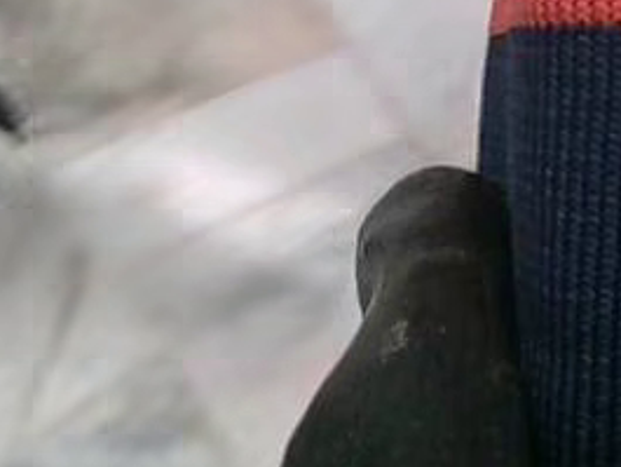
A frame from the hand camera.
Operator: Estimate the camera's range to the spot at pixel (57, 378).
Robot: The spot at pixel (57, 378) lies at roughly 0.877 metres from the camera.
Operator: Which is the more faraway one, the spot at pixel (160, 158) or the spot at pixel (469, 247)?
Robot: Ranking the spot at pixel (160, 158) and the spot at pixel (469, 247) by depth, the farther comes out as the spot at pixel (160, 158).
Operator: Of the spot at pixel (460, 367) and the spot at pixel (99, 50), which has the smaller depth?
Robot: Of the spot at pixel (460, 367) and the spot at pixel (99, 50), the lower depth value goes to the spot at pixel (460, 367).
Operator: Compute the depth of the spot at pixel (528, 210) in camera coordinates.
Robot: The camera sees the spot at pixel (528, 210) at a depth of 0.060 metres.
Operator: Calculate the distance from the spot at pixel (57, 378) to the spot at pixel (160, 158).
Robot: The spot at pixel (160, 158) lies at a distance from the spot at pixel (57, 378) of about 0.210 metres.
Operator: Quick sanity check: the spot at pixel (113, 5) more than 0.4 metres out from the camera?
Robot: yes
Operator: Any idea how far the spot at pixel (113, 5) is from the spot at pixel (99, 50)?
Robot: As the crow flies, the spot at pixel (113, 5) to the spot at pixel (99, 50) is 0.048 metres.
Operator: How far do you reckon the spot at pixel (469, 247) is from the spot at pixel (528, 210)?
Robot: Going straight from the spot at pixel (469, 247) to the spot at pixel (528, 210) covers 0.011 metres.
